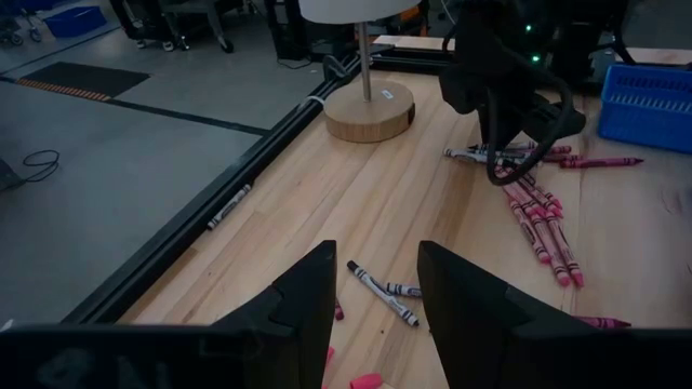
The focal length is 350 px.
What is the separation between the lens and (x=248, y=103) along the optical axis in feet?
8.202

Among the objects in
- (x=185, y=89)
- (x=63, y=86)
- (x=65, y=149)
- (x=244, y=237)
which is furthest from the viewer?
(x=63, y=86)

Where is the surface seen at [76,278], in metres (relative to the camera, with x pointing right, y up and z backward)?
(-1.158, -0.343, -1.473)

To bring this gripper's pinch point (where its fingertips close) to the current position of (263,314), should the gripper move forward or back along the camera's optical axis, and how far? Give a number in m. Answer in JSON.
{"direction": "back", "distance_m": 0.048}

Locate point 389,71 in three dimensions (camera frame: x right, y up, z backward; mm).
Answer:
(81, 245, -681)

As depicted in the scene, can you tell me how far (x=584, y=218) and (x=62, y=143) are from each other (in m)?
3.013

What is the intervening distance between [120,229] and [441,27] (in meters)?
2.707

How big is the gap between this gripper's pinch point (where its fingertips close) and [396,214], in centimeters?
29.6

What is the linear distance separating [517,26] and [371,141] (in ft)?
0.837

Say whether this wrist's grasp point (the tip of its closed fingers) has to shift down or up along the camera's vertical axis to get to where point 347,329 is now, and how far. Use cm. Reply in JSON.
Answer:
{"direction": "down", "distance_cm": 9.6}

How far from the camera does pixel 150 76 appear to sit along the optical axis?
308.7 cm

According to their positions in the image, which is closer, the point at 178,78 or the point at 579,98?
the point at 579,98

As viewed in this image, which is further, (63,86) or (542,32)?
(63,86)

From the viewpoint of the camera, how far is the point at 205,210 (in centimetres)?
42.0

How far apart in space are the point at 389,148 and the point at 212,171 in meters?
1.654

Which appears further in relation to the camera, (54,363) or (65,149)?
(65,149)

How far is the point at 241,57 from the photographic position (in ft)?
10.461

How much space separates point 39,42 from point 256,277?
5587 mm

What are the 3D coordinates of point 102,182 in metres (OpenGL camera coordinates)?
(-1.401, 0.090, -1.974)

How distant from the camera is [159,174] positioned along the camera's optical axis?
77.46 inches

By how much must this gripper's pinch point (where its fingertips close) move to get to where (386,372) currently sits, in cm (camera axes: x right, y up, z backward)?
(2.0, -12.0, -16.8)

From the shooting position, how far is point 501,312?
6.3 centimetres

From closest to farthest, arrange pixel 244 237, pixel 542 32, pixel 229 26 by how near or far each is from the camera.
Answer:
pixel 542 32, pixel 244 237, pixel 229 26

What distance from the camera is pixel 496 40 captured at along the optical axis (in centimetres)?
29.1

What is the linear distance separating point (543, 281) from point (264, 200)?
321 millimetres

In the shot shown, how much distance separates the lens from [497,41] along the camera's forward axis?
0.956 feet

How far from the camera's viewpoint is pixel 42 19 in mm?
3764
